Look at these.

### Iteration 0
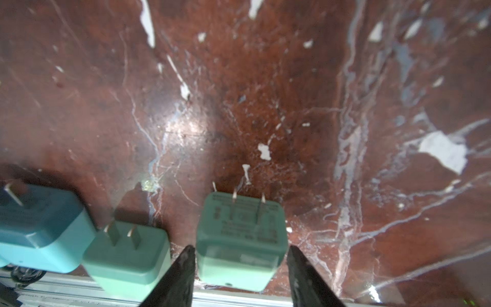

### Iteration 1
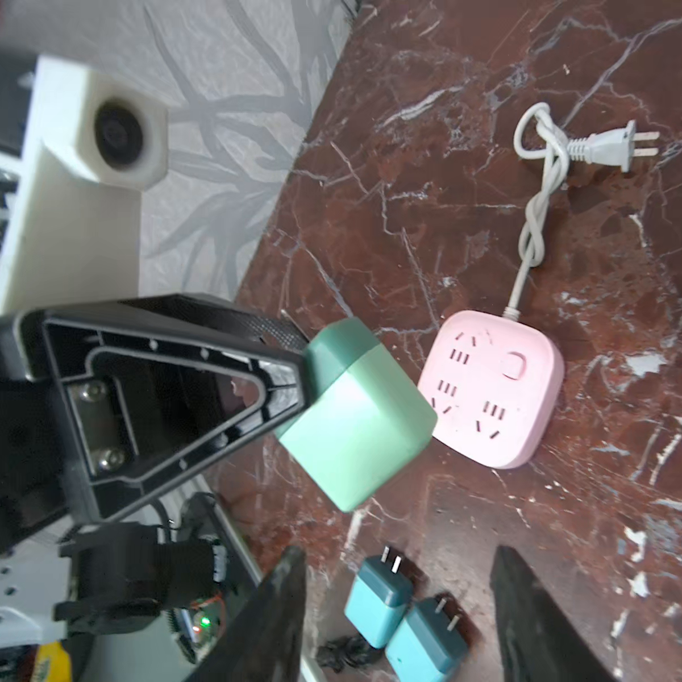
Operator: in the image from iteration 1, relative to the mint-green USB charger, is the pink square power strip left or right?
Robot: Right.
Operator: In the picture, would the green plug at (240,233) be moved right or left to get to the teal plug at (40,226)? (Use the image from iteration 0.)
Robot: Left.
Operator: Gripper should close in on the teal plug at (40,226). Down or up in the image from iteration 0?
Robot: Up.
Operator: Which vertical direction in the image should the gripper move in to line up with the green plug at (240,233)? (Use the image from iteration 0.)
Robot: Up.
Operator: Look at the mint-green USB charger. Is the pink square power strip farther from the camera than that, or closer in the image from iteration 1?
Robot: Farther.
